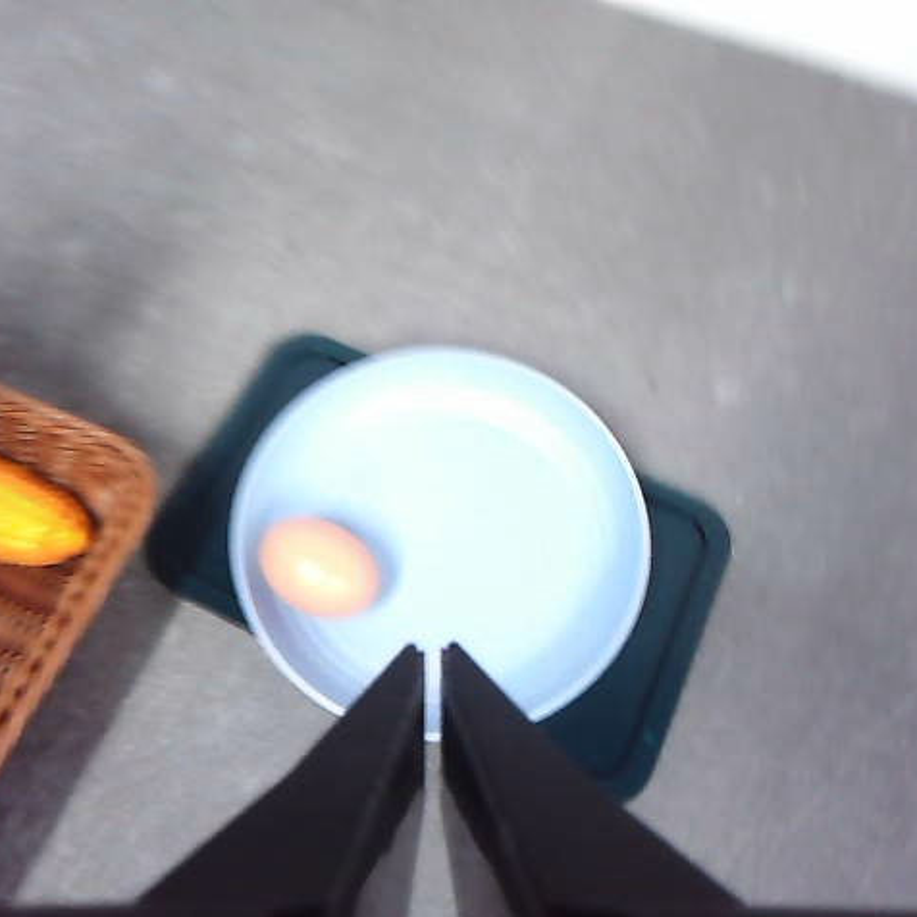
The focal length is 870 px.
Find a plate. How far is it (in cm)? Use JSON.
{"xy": [492, 496], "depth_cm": 44.9}
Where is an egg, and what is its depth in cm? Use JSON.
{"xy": [316, 563], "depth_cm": 39.5}
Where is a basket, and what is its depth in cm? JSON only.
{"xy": [12, 617], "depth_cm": 41.4}
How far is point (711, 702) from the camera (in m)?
0.420
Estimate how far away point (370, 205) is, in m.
0.548
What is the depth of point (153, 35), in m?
0.606
